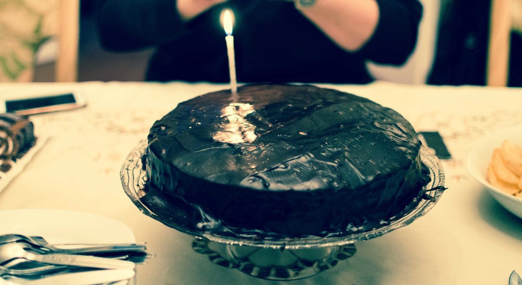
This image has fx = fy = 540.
| larger_object the lit candle near (230,48) or the cake stand pedestal base | the cake stand pedestal base |
| approx. length of the chocolate cake near (285,160) | 23.6 cm |
| the lit candle near (230,48) observed depth | 56.6 cm |
